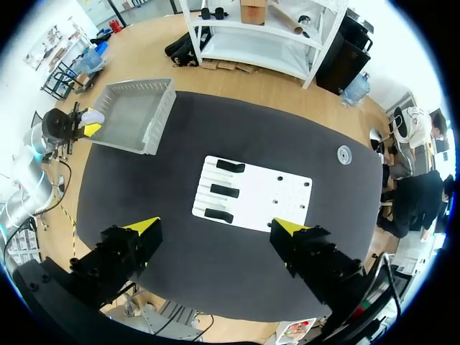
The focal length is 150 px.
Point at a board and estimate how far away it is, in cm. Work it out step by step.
Location: (277, 198)
Endpoints: (246, 227), (259, 166)
Apparent size = √((259 - 246)² + (227 - 166)²) = 62 px
True size ≈ 15.9 cm
Distance = focal length · true size / apparent size = 150 · 15.9 / 62 = 38.5 cm
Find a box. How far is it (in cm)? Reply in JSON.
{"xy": [133, 116], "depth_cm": 45.4}
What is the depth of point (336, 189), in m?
0.357
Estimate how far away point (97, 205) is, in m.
0.399
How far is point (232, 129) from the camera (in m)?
0.413
